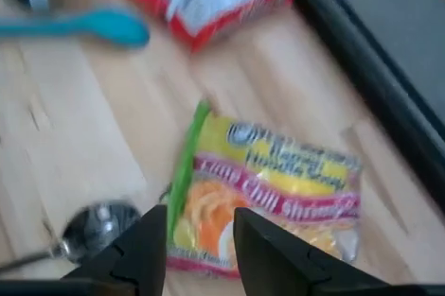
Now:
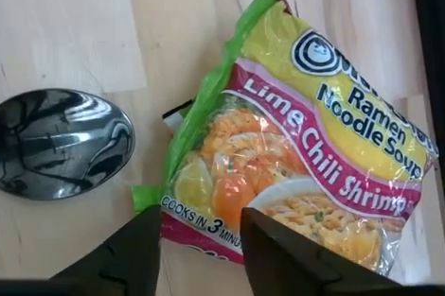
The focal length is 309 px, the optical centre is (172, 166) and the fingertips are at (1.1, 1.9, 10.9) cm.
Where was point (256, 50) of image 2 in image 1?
[204, 144]
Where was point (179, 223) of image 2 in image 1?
[180, 259]
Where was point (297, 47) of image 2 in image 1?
[228, 135]
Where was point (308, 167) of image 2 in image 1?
[253, 204]
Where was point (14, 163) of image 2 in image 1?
[82, 247]
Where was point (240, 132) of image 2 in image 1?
[204, 195]
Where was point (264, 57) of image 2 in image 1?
[210, 147]
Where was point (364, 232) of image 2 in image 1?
[315, 235]
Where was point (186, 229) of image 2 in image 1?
[185, 262]
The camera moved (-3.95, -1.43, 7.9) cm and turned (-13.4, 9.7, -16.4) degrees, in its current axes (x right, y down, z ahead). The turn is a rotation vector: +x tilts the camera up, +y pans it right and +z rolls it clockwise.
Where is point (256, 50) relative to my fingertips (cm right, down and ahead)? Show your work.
Match in image 1: (204, 144)
Lens distortion: small
Without the rotation = (204, 144) rotated by (13.4, -9.7, 16.4) degrees = (168, 73)
Parallax in x = 168 − 256 = -88 px
Pixels from centre = 168 − 172 = -4 px
Depth = (focal length × move right − pixels from centre × move ahead) ÷ parallax = (309 × (-3.95) − (-4) × 7.9) ÷ (-88) = (-1220.55 − (-31.6)) ÷ (-88) = -1188.95 ÷ (-88) = 13.5 cm
Right of the camera = (x − centre x) × depth ÷ focal length = (256 − 172) × 13.5 ÷ 309 = 3.7 cm
Down from the camera = (y − centre y) × depth ÷ focal length = (50 − 166) × 13.5 ÷ 309 = -5.1 cm
From the fingertips = (right, down, depth) − fingertips = (3.7, -5.1, 13.5) − (1.1, 1.9, 10.9) = (2.6, -7.0, 2.6) cm
Between the fingers? no
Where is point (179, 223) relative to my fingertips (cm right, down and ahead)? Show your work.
Match in image 1: (180, 259)
Lens distortion: small
Without the rotation = (180, 259) rotated by (13.4, -9.7, 16.4) degrees = (113, 177)
Parallax in x = 113 − 179 = -66 px
Pixels from centre = 113 − 172 = -59 px
Depth = (focal length × move right − pixels from centre × move ahead) ÷ parallax = (309 × (-3.95) − (-59) × 7.9) ÷ (-66) = (-1220.55 − (-466.1)) ÷ (-66) = -754.45 ÷ (-66) = 11.4 cm
Right of the camera = (x − centre x) × depth ÷ focal length = (179 − 172) × 11.4 ÷ 309 = 0.3 cm
Down from the camera = (y − centre y) × depth ÷ focal length = (223 − 166) × 11.4 ÷ 309 = 2.1 cm
From the fingertips = (right, down, depth) − fingertips = (0.3, 2.1, 11.4) − (1.1, 1.9, 10.9) = (-0.8, 0.2, 0.5) cm
Between the fingers? yes
